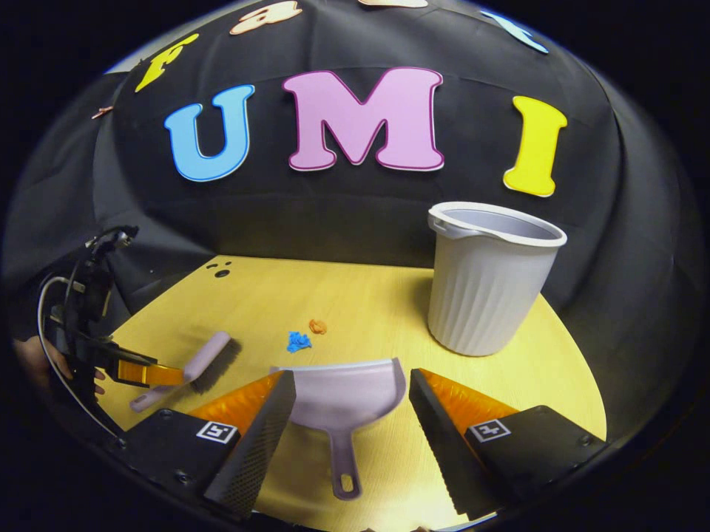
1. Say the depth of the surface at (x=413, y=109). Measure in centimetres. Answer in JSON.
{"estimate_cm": 41.4}
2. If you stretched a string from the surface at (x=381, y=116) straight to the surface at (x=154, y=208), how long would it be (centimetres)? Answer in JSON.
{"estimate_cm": 92.2}
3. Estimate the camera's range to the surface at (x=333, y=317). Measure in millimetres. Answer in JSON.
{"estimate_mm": 489}
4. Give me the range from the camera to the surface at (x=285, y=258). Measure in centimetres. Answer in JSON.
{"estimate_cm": 75.2}
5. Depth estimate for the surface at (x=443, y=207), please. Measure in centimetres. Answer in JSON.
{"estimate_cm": 39.0}
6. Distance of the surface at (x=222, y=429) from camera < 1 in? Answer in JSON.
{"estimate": false}
